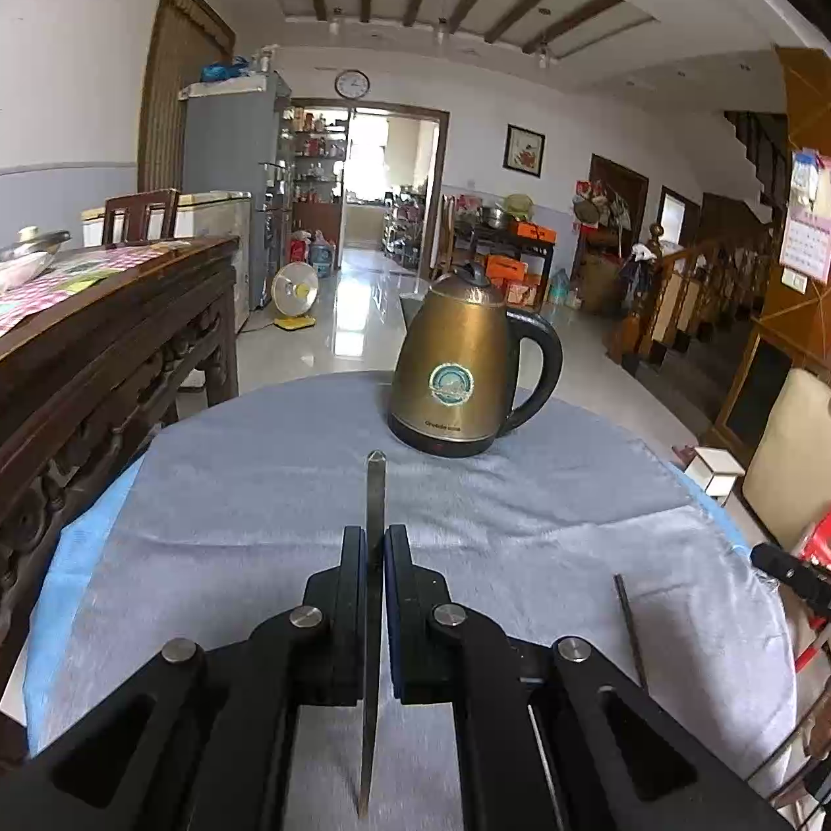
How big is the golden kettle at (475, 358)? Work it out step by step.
True span ≈ 21.2 cm
Opposite edges: (406, 442), (516, 310)
Span in pixels = √((516 − 406)² + (442 − 310)²) = 172 px
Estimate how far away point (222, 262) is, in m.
0.703
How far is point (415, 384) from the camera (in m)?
0.476
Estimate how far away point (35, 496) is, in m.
0.270
